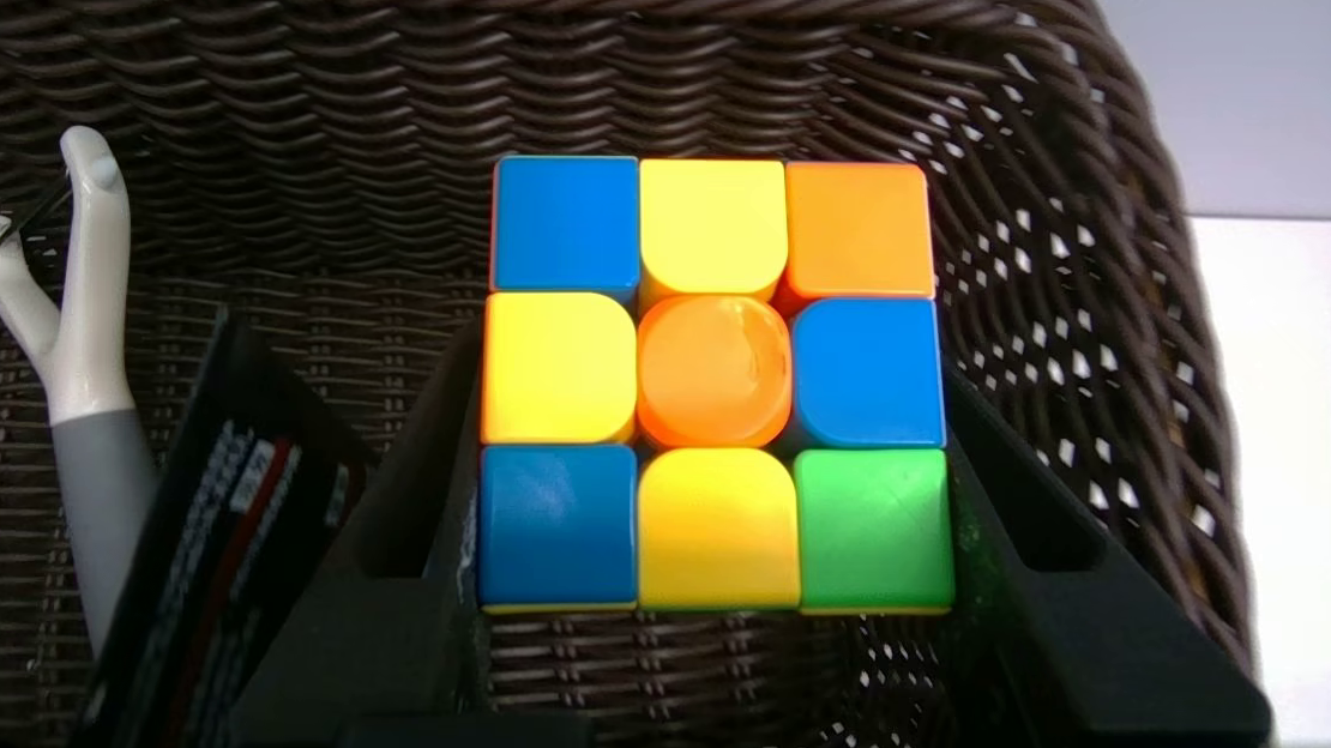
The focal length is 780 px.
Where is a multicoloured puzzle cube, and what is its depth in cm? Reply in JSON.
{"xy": [717, 477], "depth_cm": 9.8}
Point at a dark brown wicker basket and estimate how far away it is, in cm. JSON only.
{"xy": [312, 72], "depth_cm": 15.4}
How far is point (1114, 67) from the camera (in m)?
0.141
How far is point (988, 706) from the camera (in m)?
0.088
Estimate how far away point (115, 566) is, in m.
0.165
